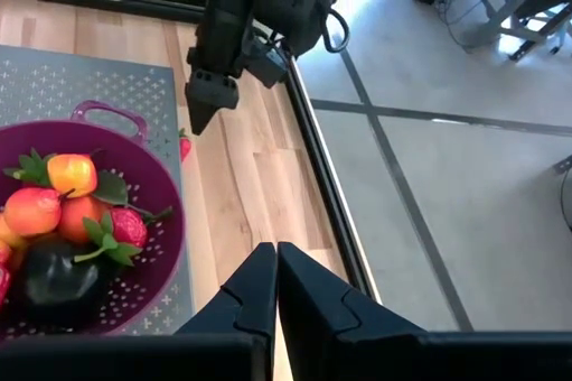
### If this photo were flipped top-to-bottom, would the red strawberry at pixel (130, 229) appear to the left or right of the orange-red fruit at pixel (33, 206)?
right

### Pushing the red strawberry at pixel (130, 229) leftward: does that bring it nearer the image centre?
no

